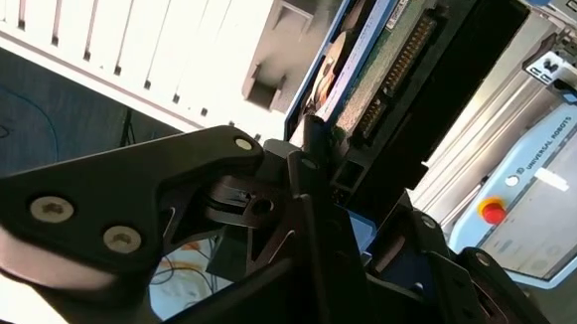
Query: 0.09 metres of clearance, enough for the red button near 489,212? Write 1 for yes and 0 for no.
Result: 1
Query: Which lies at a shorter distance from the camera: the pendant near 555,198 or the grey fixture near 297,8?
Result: The grey fixture, I think.
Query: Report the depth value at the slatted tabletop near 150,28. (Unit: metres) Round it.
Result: The camera is 0.48 metres from the slatted tabletop near 150,28.
